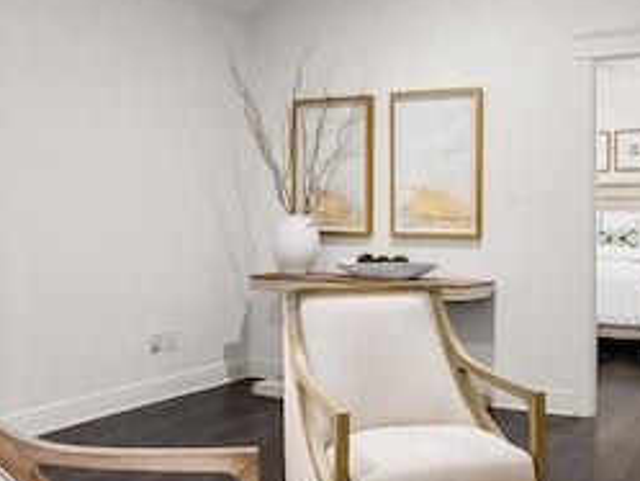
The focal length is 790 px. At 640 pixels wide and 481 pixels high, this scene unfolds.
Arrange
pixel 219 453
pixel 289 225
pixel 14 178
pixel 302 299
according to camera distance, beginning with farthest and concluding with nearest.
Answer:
pixel 289 225, pixel 14 178, pixel 302 299, pixel 219 453

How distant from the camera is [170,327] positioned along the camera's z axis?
197 inches

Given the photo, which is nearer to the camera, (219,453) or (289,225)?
(219,453)

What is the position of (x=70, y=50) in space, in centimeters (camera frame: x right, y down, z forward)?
(-128, -101, 437)

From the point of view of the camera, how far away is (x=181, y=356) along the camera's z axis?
5079mm

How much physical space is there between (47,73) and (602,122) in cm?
598

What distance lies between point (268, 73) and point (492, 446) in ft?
11.9

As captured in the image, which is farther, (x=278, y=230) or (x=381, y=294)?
(x=278, y=230)

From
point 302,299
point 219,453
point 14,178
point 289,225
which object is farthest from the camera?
point 289,225

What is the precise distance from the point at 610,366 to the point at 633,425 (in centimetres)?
169

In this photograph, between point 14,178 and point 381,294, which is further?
point 14,178

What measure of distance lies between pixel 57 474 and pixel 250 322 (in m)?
2.10

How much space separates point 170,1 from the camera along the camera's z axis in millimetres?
4935

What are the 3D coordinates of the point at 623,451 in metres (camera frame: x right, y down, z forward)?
(1.45, 1.00, 3.65)

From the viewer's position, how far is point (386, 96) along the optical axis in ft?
16.3

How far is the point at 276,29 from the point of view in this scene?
17.8 ft

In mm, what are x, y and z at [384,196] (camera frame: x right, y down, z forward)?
(429, -284, 5041)

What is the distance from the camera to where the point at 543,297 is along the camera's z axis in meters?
4.42

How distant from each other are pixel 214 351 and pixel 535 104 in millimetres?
2577

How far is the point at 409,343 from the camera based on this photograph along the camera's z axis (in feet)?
9.19

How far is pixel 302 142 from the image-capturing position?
5.34 metres

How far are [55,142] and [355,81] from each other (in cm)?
184

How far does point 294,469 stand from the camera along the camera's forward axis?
8.69ft
